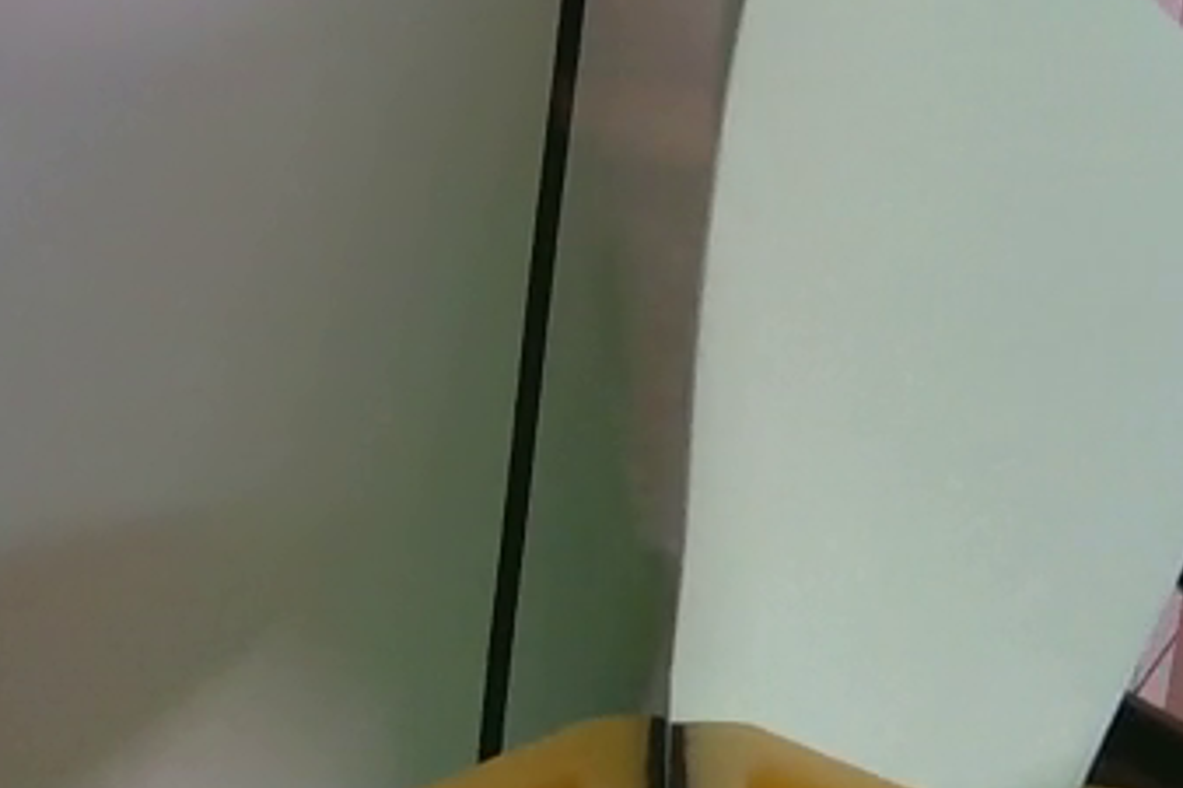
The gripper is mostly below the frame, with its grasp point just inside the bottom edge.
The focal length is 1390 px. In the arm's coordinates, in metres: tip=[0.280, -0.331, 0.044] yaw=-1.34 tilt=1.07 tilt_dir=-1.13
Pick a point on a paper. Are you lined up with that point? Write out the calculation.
Paper: pixel (1016, 239)
Where the gripper would land if it went straight down: (292, 655)
Offset right in the image ≈ 0.045 m
Offset up in the image ≈ 0.030 m
Image right, in the arm's axes = (cos(yaw), sin(yaw)) = (cos(-1.34), sin(-1.34)) = (0.229, -0.973)
Image up, in the arm's axes = (-sin(yaw), cos(yaw)) = (0.973, 0.229)
Move = offset right · image right + offset up · image up = 0.045 · (0.229, -0.973) + 0.030 · (0.973, 0.229) = (0.039, -0.037) m
Goal = tip + move = (0.280, -0.331) + (0.039, -0.037) = (0.319, -0.368) m
Distance to move = √(0.039² + (-0.037)²) = 0.054 m
Lined up (within 0.02 m)? 0.054 ≥ 0.02, so no
